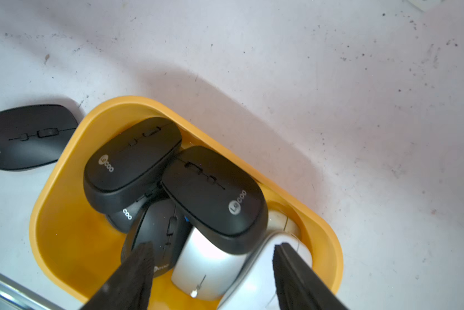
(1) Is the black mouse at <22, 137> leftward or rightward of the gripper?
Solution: left
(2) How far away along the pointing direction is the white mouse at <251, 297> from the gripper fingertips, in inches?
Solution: 1.3 in
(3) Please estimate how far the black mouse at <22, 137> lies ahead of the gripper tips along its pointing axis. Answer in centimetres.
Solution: 10.2 cm
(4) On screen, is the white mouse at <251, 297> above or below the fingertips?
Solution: below
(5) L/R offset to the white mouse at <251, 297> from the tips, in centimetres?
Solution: 2.9 cm right
